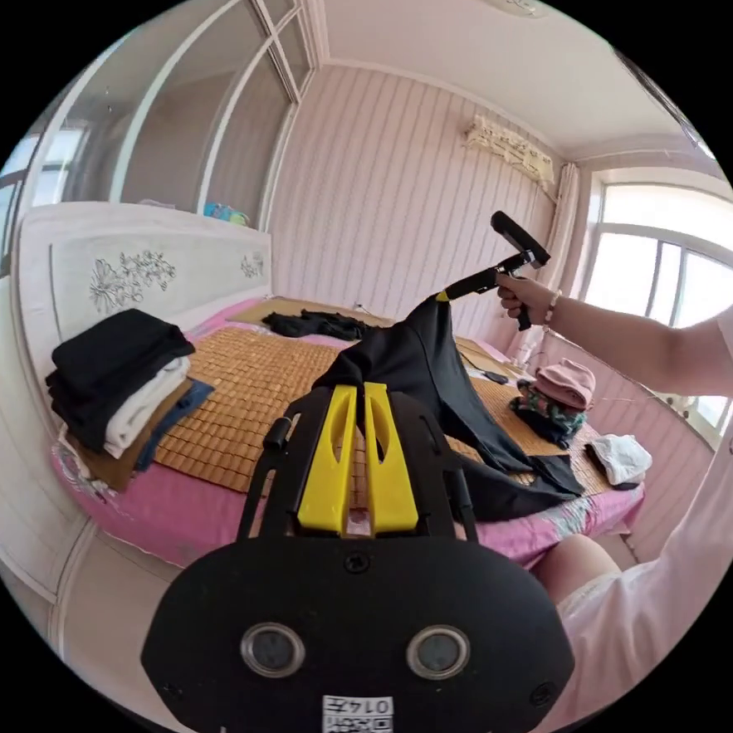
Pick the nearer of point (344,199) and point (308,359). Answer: Point (308,359).
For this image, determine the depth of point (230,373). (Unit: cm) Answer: 81.6 cm.
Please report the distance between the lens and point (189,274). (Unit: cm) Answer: 96.6 cm.
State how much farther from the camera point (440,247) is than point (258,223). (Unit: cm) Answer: 29.9 cm.
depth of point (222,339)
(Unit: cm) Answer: 107.5 cm.
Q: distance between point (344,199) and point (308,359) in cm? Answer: 179.5 cm.
